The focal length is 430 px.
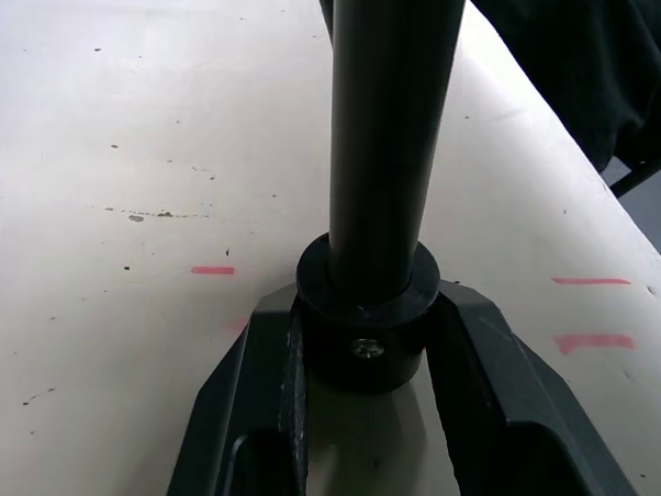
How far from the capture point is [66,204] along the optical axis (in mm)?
129

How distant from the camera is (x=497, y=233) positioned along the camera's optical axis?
5.27 inches

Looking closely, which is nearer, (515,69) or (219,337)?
(219,337)

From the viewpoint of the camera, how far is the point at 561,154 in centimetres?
16.9

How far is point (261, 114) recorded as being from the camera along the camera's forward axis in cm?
17.1

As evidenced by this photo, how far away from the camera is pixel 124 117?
16.3 cm

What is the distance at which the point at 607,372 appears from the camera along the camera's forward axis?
0.103 meters

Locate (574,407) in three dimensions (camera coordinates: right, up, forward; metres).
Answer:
(0.035, -0.023, 0.061)

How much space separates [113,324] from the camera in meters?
0.102

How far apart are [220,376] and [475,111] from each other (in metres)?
0.164

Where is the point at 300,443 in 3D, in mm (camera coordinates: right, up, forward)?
(-5, -32, 70)

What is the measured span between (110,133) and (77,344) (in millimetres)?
89

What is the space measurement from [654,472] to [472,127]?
130 millimetres

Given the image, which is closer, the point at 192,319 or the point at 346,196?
the point at 346,196

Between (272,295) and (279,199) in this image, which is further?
(279,199)

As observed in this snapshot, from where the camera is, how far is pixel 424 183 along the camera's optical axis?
6.8cm

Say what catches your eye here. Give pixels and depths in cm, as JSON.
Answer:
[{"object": "cap", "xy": [366, 323], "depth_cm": 7.5}]
